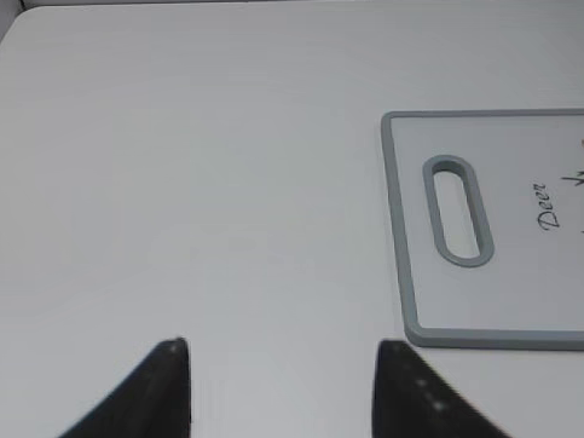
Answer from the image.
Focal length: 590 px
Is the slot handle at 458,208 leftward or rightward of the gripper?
right

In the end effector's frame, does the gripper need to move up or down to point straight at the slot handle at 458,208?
down

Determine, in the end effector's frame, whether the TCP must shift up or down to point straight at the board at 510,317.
down

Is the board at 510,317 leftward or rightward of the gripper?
right

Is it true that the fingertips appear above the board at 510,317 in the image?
no

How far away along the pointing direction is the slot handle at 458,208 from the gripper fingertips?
33.3 cm

